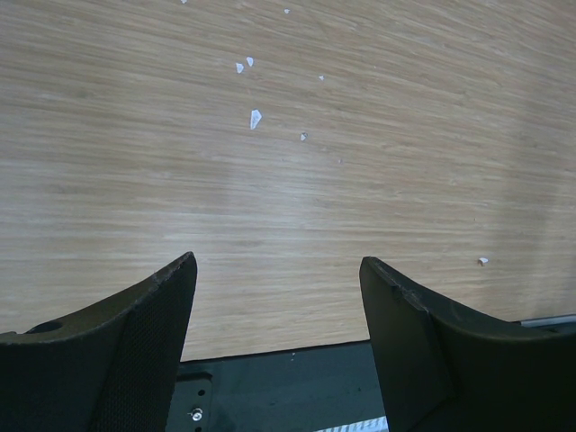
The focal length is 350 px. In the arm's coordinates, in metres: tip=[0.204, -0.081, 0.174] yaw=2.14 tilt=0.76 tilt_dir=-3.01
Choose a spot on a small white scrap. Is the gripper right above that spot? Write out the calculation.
Small white scrap: pixel (256, 116)
Going straight down, the gripper lands at: (208, 203)
Offset right in the picture ≈ 0.042 m
Offset up in the picture ≈ 0.072 m
Picture right, in the arm's axes = (cos(yaw), sin(yaw)) = (cos(2.14), sin(2.14)) = (-0.539, 0.842)
Picture up, in the arm's axes = (-sin(yaw), cos(yaw)) = (-0.842, -0.539)
Move = offset right × picture right + offset up × picture up = 0.042 × (-0.539, 0.842) + 0.072 × (-0.842, -0.539) = (-0.083, -0.003) m
New position = tip + move = (0.204, -0.081) + (-0.083, -0.003) = (0.121, -0.084) m
Length of the move = √((-0.083)² + (-0.003)²) = 0.083 m
Lined up (within 0.02 m)? 0.083 ≥ 0.02, so no
